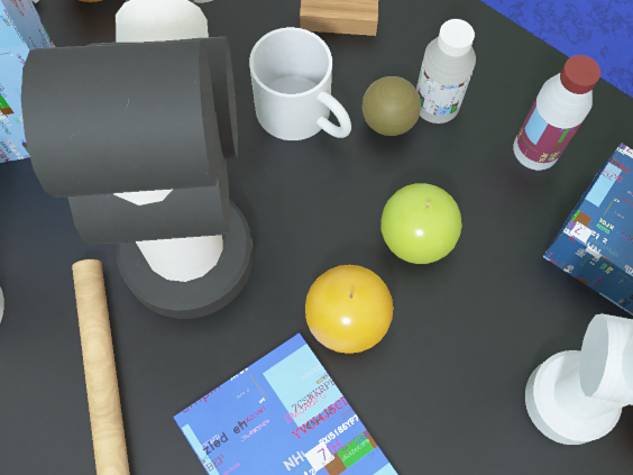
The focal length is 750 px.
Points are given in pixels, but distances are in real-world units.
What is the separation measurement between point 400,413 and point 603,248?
0.224 metres

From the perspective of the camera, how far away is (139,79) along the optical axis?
423mm

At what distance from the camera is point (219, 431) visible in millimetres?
628

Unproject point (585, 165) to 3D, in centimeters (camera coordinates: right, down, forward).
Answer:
(26.6, -7.1, 73.1)

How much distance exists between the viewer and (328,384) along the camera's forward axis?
0.642 metres

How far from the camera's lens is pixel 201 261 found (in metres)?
0.623

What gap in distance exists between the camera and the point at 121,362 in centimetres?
65.8

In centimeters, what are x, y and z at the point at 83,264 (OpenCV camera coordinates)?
(-20.1, 2.3, 66.3)

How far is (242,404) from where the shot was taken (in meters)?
0.636

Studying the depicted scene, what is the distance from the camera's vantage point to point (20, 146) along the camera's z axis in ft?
2.323

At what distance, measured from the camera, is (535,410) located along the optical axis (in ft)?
2.028

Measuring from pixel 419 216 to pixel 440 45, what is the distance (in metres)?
0.153

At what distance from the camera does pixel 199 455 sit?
62.1cm

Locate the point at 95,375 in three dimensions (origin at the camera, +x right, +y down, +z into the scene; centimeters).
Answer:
(-18.1, 11.3, 62.8)
